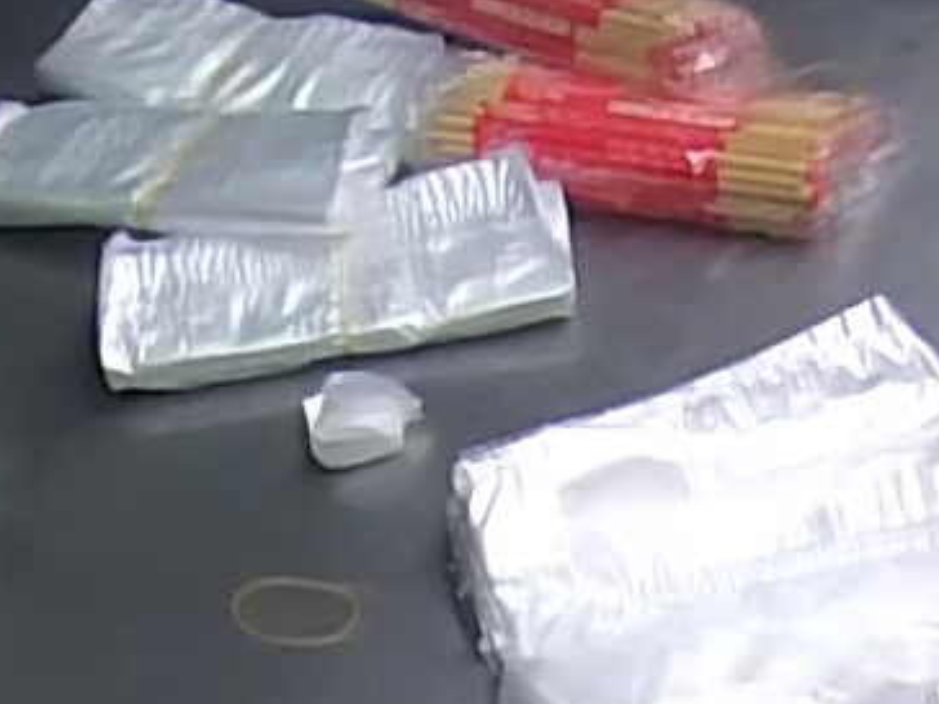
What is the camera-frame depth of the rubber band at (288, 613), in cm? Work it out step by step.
Opposite edges: (230, 608), (361, 618)
Physical span across the view ~ 5.1 cm
Span in pixels = sqrt((361 - 230)**2 + (618 - 608)**2) = 131 px
Focal length ~ 1600 px
Depth = focal length * physical span / span in pixels = 1600 * 5.1 / 131 = 62.3 cm
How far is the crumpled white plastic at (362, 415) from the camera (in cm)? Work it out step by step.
Opposite edges: (303, 418), (422, 418)
Physical span across the view ~ 5.0 cm
Span in pixels = 422 - 303 = 119 px
Depth = focal length * physical span / span in pixels = 1600 * 5.0 / 119 = 67.2 cm
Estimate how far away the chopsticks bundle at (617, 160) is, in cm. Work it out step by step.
Opposite edges: (417, 118), (867, 178)
Physical span across the view ~ 22.1 cm
Span in pixels = sqrt((867 - 417)**2 + (178 - 118)**2) = 454 px
Depth = focal length * physical span / span in pixels = 1600 * 22.1 / 454 = 77.9 cm
